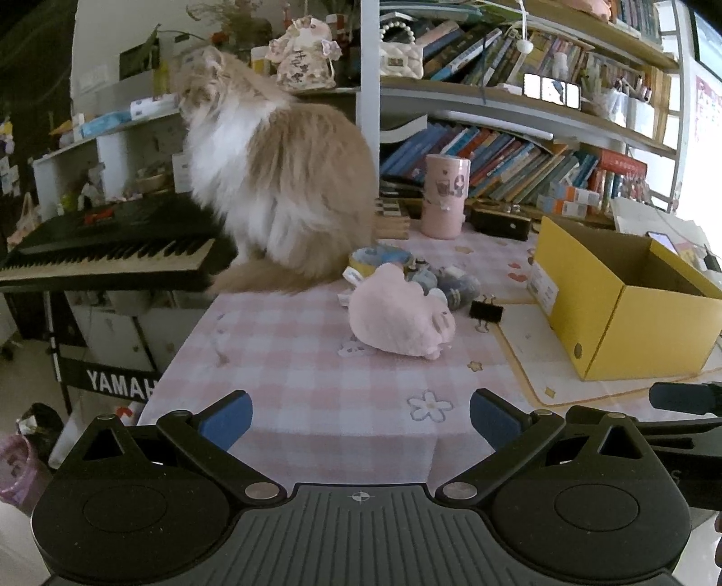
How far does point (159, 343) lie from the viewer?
3.439 feet

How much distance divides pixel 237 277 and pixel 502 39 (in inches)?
32.17

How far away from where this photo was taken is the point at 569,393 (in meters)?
0.29

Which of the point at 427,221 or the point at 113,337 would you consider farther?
the point at 113,337

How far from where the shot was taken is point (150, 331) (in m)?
1.02

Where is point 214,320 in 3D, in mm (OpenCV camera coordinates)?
(-185, 13, 392)

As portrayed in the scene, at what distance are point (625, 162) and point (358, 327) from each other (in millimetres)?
999

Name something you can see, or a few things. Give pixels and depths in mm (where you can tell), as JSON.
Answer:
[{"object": "yellow cardboard box", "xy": [632, 324], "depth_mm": 255}, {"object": "pink cylindrical container", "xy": [445, 196], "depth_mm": 599}, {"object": "fluffy cat", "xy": [280, 189], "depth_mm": 405}, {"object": "pink checked tablecloth", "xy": [289, 361], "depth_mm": 333}, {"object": "tape roll", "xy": [381, 261]}, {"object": "black binder clip", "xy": [486, 311], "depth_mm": 397}]

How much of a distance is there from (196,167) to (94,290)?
372 millimetres

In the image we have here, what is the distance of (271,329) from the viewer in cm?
38.0

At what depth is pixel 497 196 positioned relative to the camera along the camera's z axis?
803 millimetres

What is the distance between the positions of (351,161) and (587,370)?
1.312 feet

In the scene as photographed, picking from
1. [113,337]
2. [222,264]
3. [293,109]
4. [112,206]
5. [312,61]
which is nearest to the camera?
[293,109]

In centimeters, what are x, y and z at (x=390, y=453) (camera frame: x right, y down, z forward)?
(2.3, 12.1, 26.6)

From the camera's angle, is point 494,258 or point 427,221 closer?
point 494,258

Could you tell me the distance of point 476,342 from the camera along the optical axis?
1.188 feet

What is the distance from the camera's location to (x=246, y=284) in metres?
0.45

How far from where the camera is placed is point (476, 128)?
2.340 feet
